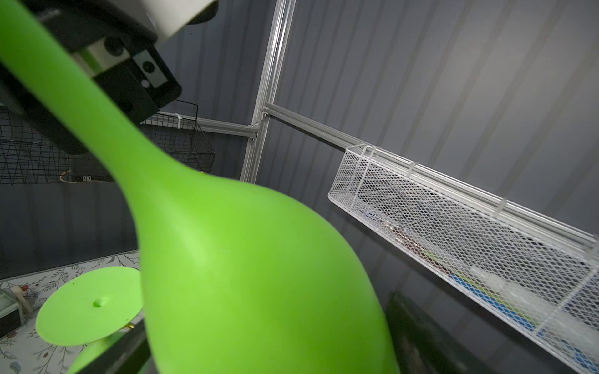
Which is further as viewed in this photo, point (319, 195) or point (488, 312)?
point (319, 195)

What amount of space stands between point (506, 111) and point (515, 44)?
0.095m

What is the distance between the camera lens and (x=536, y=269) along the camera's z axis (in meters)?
0.287

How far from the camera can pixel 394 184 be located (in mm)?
380

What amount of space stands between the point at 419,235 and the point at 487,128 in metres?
0.205

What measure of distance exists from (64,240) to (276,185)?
59.9 cm

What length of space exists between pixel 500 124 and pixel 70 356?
850 millimetres

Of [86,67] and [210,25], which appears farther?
[210,25]

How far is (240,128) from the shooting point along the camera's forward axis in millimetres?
718

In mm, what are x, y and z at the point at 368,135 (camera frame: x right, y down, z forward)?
(166, -117, 519)

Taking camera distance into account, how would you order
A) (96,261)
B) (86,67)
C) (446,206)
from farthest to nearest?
(96,261) > (446,206) > (86,67)

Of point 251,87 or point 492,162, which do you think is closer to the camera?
point 492,162

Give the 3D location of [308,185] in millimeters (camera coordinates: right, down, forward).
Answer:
(24, -6, 662)

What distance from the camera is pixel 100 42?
8.4 cm

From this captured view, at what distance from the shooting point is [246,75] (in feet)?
2.214

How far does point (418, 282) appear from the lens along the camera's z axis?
0.469 m

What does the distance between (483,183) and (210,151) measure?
2.307 ft

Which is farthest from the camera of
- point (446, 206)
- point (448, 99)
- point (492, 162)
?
point (448, 99)

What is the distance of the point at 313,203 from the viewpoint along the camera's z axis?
0.653 metres

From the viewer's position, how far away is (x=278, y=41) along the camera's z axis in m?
0.676

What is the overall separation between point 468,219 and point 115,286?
1.500 ft

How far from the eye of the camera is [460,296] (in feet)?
1.379

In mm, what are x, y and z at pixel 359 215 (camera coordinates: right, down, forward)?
(112, 50, 408)
